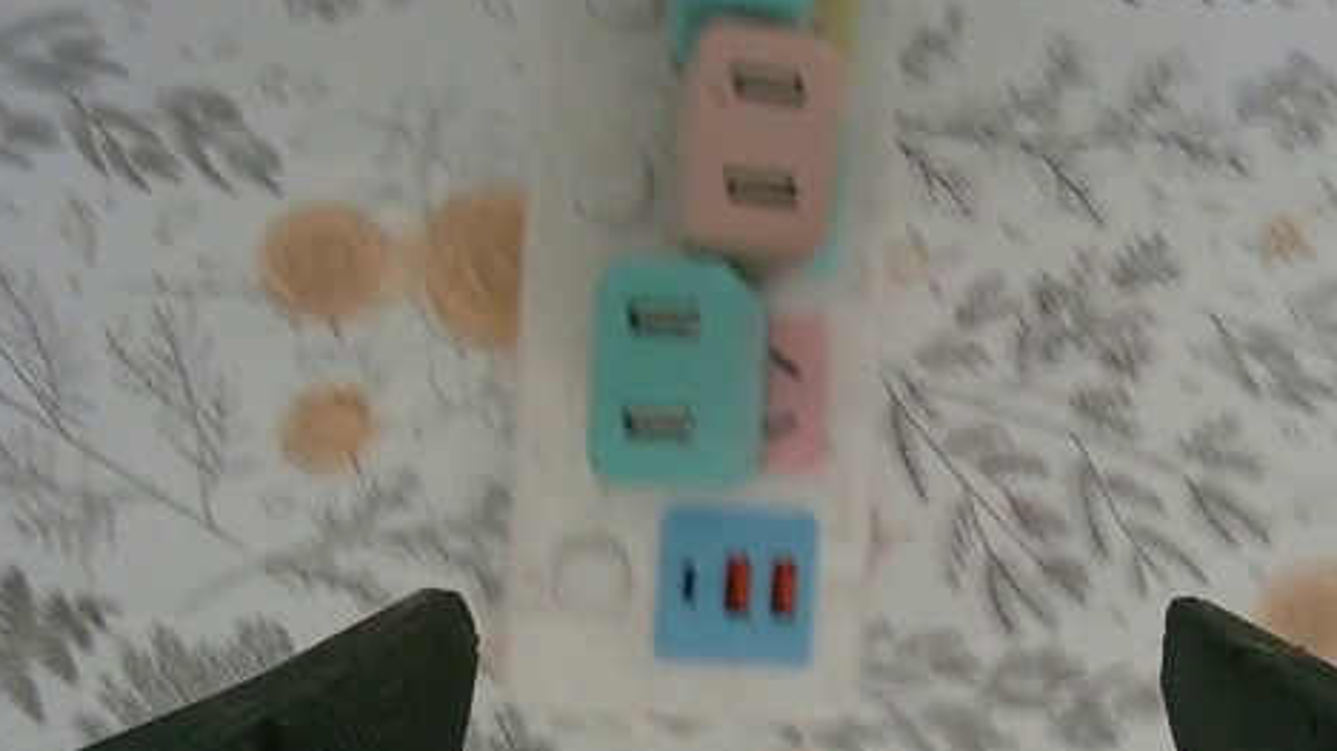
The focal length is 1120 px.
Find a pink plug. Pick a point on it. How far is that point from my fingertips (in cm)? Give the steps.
Where the fingertips would meet: at (812, 617), depth ≈ 14.9 cm
Pink plug: at (758, 147), depth ≈ 19.5 cm
Forward = object depth − fingertip depth = 19.5 − 14.9 = 4.6 cm
Right of the fingertips ≈ -0.9 cm
Down from the fingertips ≈ -7.6 cm
Distance = √(forward² + right² + down²) = √(4.6² + (-0.9)² + (-7.6)²) = 8.9 cm
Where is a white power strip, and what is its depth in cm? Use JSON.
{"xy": [552, 475], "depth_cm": 24.1}
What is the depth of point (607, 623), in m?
0.242
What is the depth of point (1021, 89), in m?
0.275
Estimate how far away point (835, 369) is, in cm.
24.4
